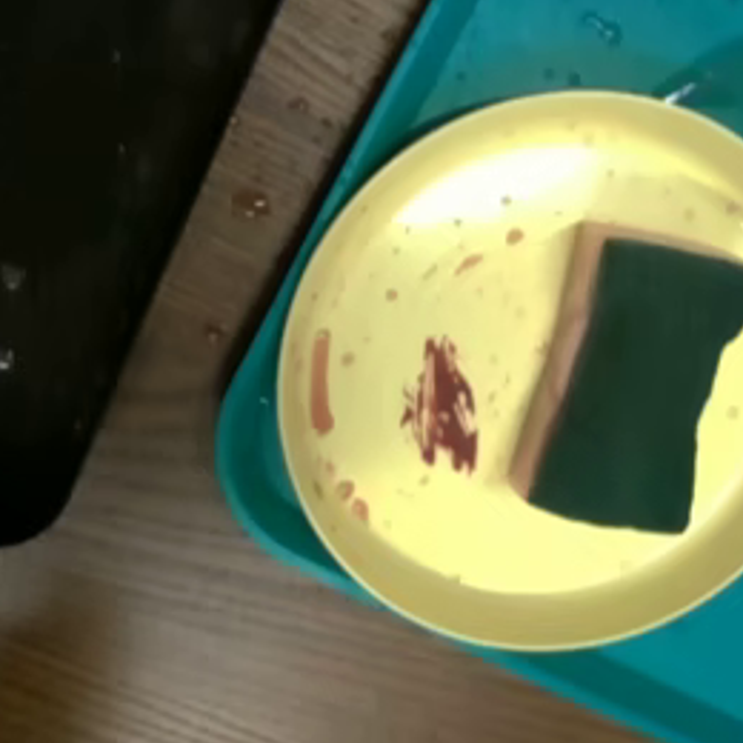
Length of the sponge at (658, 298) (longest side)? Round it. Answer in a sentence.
Physically, the sponge at (658, 298) is about 0.09 m in length.
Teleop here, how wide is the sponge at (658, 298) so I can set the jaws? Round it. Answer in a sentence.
The physical width of the sponge at (658, 298) comes out to 0.05 m.
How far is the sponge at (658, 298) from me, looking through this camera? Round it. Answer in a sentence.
The distance between the camera and the sponge at (658, 298) comes out to 0.28 m.
